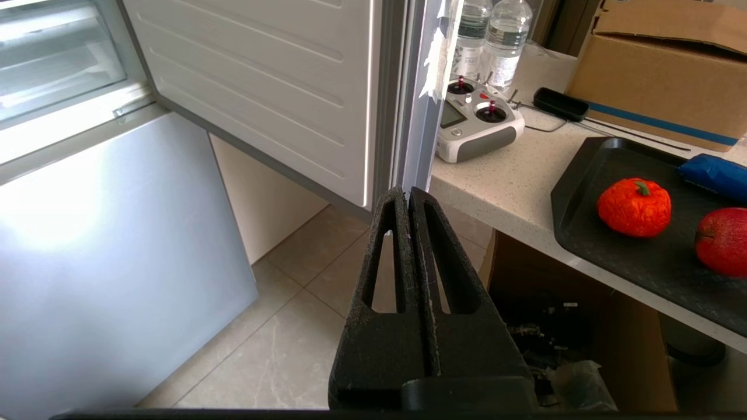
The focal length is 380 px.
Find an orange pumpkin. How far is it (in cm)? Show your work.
Location: (635, 207)
Edge pixels: (634, 178), (634, 237)
Span in the image = 237 - 178 = 59 px
Actual span ≈ 7.3 cm
Distance from the camera = focal length · actual span / span in the image = 380 · 7.3 / 59 = 47.0 cm
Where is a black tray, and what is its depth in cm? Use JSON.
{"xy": [589, 192], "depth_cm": 53.5}
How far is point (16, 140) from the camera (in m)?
0.626
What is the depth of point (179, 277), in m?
0.967
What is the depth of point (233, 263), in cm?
111.4
